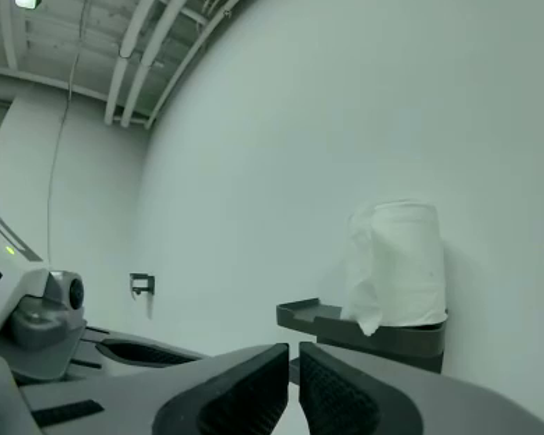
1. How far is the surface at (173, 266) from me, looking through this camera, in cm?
75.3 cm
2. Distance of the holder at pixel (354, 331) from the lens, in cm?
14.5 cm
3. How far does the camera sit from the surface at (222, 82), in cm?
76.8 cm
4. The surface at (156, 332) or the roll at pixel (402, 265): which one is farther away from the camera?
the surface at (156, 332)
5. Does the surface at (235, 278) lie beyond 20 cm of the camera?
yep
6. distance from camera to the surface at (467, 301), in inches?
5.8 in
